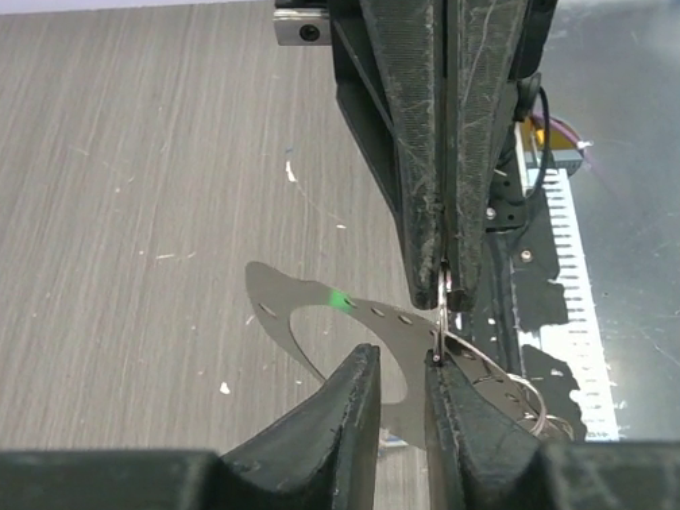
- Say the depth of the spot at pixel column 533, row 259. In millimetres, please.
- around 520mm
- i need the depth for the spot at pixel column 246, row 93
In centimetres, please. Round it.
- around 69cm
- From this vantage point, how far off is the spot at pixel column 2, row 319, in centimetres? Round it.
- around 57cm
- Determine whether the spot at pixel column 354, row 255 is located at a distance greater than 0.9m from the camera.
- nope
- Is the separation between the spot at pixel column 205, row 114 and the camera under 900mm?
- yep
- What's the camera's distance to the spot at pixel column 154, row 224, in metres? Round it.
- around 0.61m
